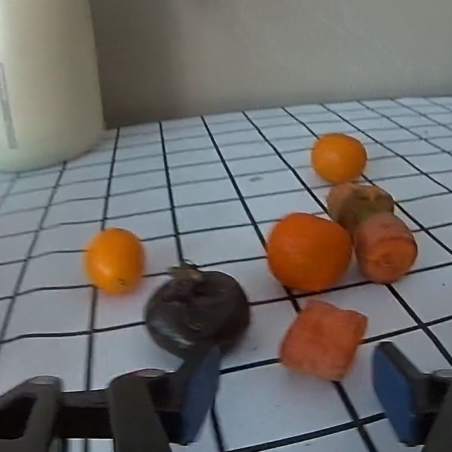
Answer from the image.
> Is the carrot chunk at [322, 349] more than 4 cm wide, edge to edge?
No.
